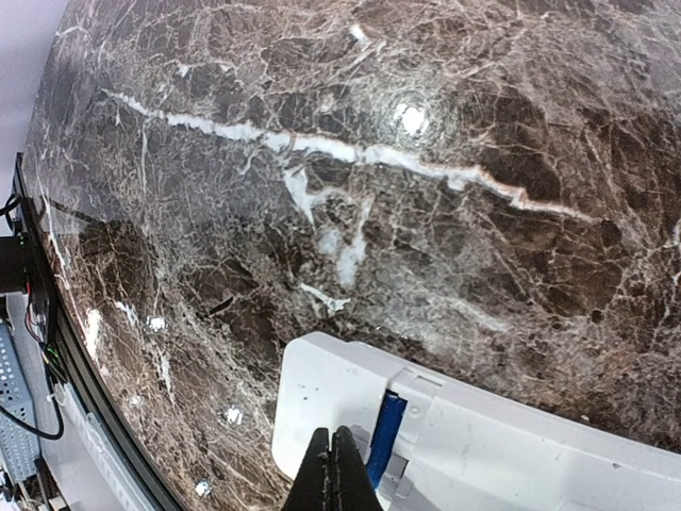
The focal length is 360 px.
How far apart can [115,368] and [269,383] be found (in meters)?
0.146

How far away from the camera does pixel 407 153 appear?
9.8 centimetres

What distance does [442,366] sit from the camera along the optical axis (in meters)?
0.096

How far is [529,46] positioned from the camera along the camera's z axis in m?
0.076

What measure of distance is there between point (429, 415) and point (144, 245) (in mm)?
157

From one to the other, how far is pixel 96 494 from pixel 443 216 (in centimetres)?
44.7

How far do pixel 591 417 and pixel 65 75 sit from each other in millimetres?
438

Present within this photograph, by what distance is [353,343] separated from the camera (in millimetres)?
105

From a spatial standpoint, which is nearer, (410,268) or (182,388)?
(410,268)

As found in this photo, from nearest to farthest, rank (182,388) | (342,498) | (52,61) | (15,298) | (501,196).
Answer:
1. (342,498)
2. (501,196)
3. (182,388)
4. (52,61)
5. (15,298)

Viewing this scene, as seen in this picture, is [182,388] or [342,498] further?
[182,388]

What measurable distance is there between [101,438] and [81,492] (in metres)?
0.235

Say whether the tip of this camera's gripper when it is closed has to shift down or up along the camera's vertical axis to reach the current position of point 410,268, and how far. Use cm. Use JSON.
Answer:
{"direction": "up", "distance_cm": 4.9}

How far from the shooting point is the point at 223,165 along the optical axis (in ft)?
0.447

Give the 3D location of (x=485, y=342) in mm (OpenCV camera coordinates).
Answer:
(41, 23, 89)

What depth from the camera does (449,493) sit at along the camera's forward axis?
7.7 cm

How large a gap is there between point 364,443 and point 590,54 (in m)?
0.121

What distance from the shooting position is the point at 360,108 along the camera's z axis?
0.104 m

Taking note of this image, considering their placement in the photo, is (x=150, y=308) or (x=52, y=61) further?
(x=52, y=61)

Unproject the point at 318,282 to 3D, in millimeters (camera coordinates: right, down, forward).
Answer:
(-4, 8, 116)

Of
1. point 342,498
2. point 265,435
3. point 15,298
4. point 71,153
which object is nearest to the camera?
point 342,498

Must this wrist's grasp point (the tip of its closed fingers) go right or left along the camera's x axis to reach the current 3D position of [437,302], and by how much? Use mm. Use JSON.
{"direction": "right", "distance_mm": 29}

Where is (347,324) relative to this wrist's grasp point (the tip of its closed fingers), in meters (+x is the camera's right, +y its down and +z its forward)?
(0.005, -0.031, 0.018)

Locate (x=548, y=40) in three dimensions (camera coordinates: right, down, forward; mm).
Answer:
(58, -57, 73)

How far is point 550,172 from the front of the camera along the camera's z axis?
0.254 ft

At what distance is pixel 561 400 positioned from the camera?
7.8cm

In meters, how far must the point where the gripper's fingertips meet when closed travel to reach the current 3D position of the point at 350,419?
0.009
